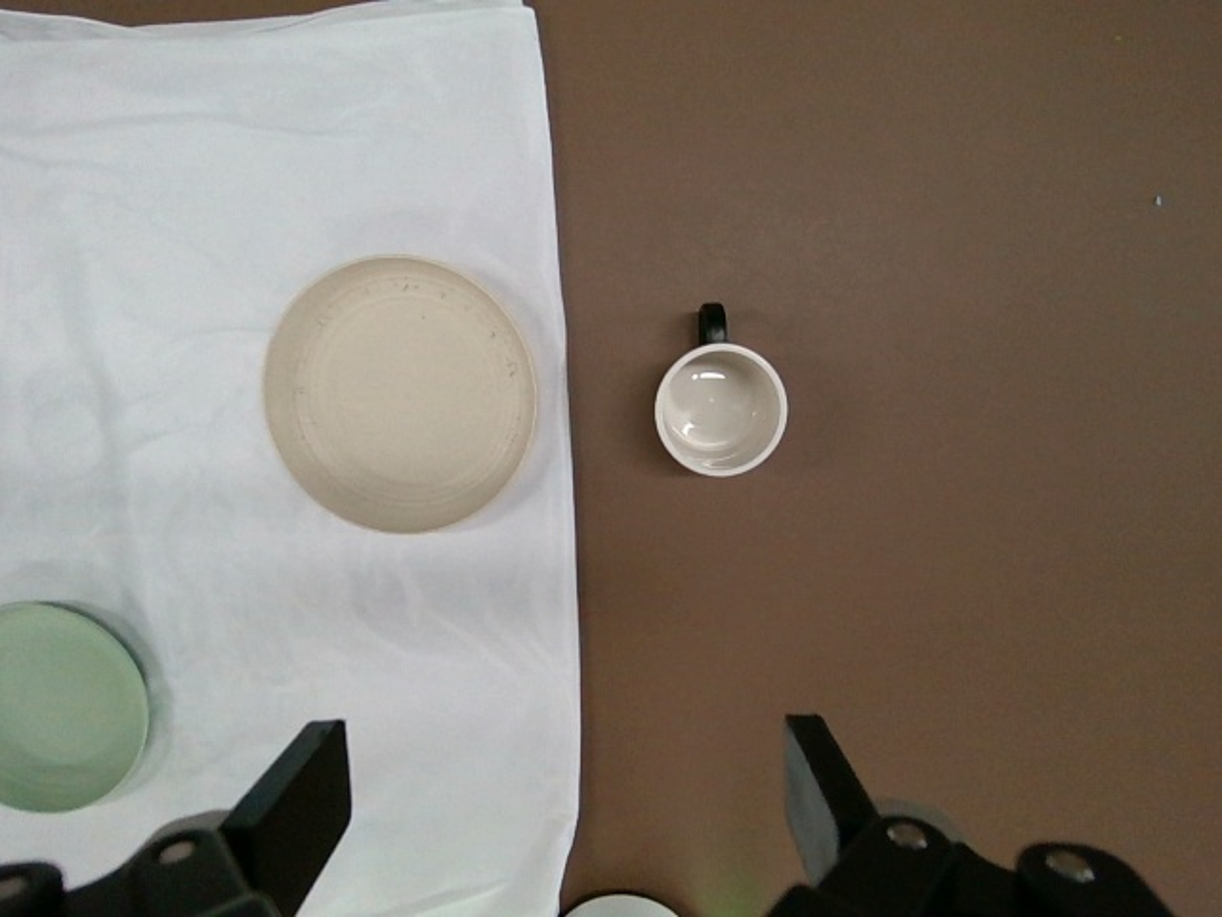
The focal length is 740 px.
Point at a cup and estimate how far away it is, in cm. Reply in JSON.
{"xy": [722, 405], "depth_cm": 60.7}
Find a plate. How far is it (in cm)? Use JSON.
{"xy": [401, 396], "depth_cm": 61.7}
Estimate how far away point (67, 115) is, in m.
0.597
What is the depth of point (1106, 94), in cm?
56.5
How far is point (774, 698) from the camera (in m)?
0.649
